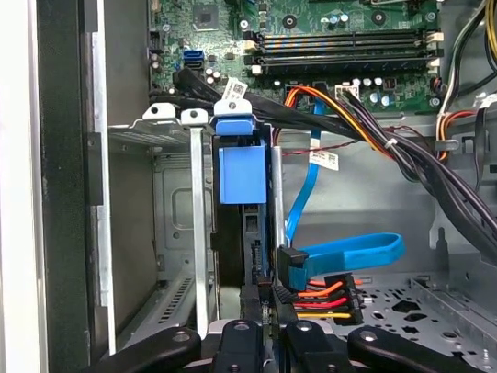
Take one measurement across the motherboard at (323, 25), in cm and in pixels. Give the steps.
Real size ≈ 24.6 cm
Edges: (150, 25), (438, 25)
Apparent size = 438 − 150 = 288 px
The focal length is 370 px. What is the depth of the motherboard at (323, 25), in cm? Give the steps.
Distance from the camera = focal length × real size / apparent size = 370 × 24.6 / 288 = 31.6 cm
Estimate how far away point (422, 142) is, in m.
0.313
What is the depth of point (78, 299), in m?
0.154
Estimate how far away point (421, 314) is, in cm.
25.8
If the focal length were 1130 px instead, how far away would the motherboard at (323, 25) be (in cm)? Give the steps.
Distance from the camera = focal length × real size / apparent size = 1130 × 24.6 / 288 = 96.5 cm
